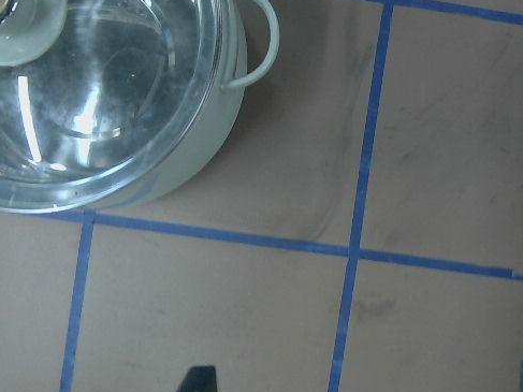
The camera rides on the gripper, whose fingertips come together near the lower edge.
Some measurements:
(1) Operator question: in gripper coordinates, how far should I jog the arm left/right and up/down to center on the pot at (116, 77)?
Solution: left 18.1cm / up 12.5cm
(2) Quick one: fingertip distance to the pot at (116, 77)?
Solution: approx 33.2cm
